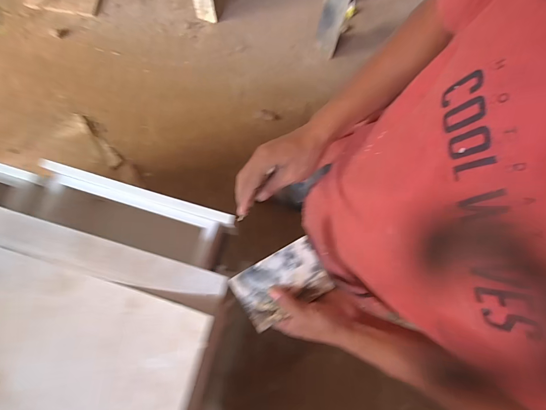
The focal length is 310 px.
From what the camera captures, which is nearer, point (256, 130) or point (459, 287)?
point (459, 287)

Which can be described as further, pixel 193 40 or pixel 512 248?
pixel 193 40

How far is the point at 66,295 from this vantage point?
0.508 meters

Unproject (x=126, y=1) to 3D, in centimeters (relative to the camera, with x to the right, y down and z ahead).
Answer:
(-78.8, -108.9, 166.6)

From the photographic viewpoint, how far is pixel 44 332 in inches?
19.70

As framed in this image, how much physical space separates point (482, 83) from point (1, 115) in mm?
2069

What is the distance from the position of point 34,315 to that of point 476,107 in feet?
2.140

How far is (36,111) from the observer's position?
154.6 centimetres

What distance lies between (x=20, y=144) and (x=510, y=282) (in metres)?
1.955

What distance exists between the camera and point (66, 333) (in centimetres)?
50.0

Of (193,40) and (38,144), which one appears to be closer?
(38,144)

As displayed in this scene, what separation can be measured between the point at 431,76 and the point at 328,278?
0.920 ft

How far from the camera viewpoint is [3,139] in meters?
1.557

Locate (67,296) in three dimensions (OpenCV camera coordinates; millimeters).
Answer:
(-336, 149, 508)

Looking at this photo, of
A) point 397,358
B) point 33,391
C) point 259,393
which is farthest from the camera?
point 259,393

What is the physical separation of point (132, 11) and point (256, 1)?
66.1 cm

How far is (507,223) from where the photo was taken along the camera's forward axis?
22.1 cm

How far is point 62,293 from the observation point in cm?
50.8

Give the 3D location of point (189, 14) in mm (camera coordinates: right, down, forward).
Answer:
(-442, -1010, 1645)

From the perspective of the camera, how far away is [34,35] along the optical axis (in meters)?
1.632

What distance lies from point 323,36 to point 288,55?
19.3 centimetres

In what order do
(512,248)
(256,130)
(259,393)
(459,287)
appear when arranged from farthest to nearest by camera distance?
(256,130)
(259,393)
(459,287)
(512,248)

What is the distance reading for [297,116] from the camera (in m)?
1.575
